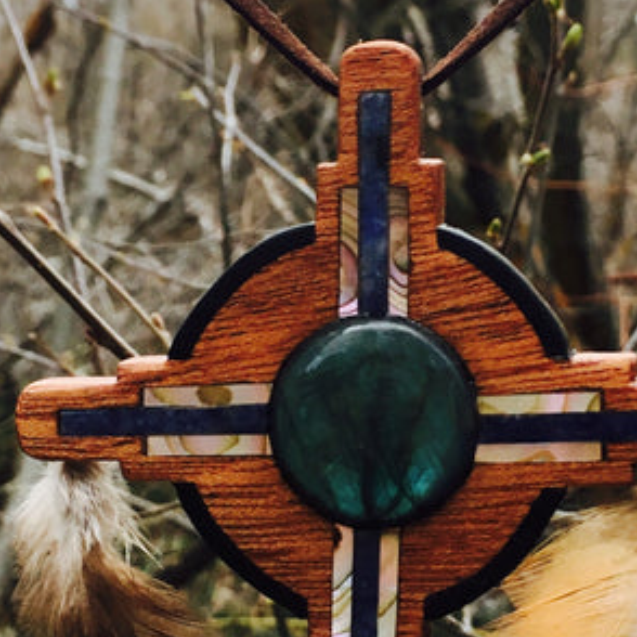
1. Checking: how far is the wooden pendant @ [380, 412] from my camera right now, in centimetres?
19.0 centimetres
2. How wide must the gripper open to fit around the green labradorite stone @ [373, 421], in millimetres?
21 millimetres
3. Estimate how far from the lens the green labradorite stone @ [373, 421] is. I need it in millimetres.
190 millimetres
